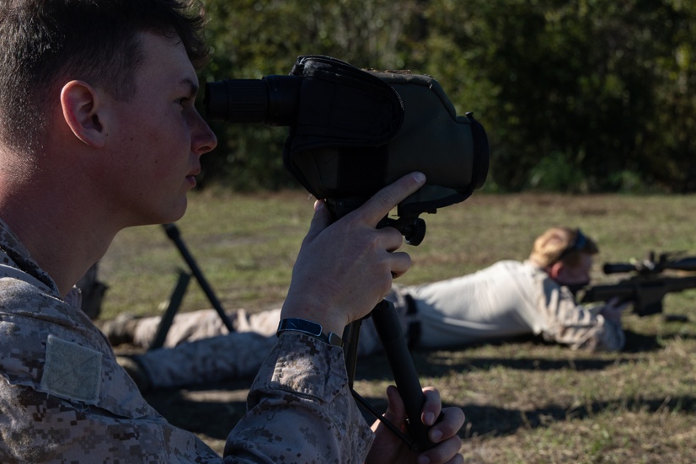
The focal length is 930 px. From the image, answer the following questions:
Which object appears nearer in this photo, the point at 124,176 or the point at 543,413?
the point at 124,176

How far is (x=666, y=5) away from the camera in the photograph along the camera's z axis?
1577 centimetres

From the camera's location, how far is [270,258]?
30.4 feet

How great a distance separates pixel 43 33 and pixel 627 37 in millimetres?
15565

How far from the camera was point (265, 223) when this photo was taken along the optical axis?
12.2 m

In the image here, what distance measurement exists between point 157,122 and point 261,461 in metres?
0.55

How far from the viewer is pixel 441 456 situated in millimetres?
1881

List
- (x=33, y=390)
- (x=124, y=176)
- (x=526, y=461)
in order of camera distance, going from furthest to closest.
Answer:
1. (x=526, y=461)
2. (x=124, y=176)
3. (x=33, y=390)

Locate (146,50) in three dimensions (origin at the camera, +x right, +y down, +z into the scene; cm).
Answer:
(-32, -29, 147)

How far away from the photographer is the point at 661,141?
617 inches

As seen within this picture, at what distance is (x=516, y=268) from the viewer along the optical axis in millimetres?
5792

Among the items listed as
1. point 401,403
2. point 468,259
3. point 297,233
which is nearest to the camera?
point 401,403

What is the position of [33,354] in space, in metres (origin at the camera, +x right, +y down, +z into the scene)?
(-0.40, 0.15, 1.19)

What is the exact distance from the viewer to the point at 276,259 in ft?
30.2

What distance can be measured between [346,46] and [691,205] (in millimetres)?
6786

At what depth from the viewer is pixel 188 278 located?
538cm

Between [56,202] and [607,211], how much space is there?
39.3 feet

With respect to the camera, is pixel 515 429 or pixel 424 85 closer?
pixel 424 85

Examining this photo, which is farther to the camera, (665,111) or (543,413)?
(665,111)

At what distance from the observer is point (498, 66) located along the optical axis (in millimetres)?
15494

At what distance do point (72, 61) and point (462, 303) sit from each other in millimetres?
4487

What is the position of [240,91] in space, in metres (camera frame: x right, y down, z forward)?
(-0.19, -0.25, 1.63)

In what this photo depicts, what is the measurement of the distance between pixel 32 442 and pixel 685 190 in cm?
1588
